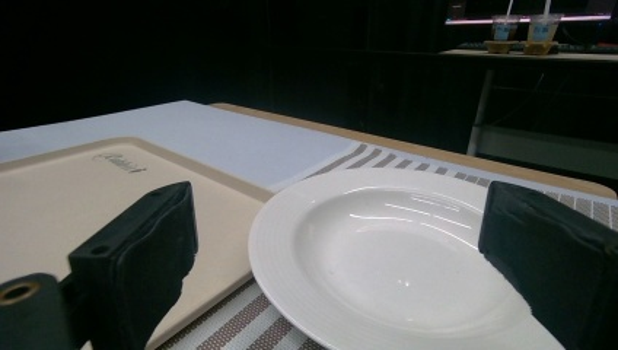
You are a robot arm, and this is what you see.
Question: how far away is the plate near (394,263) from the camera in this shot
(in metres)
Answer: 0.230 metres

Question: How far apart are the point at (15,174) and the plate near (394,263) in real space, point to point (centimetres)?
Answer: 44.4 centimetres

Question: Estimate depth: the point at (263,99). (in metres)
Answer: 1.519 metres

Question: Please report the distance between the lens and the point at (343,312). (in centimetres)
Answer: 16.6 centimetres

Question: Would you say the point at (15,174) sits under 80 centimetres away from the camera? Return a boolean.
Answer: true

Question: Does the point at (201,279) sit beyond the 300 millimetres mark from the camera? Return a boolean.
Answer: false

